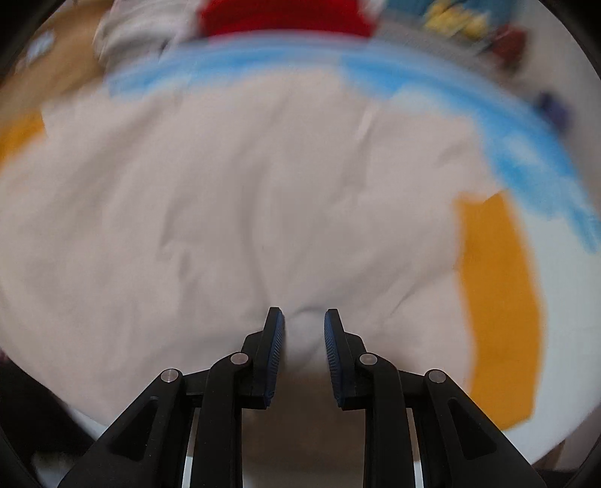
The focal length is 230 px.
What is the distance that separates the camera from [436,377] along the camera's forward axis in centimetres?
6.0

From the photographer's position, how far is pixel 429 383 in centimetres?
5.8

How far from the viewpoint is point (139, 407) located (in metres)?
0.048

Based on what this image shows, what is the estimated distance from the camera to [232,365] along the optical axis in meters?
0.071

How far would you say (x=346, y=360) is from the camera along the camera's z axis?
7.5cm

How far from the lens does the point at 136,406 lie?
48 mm

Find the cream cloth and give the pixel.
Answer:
(225, 210)
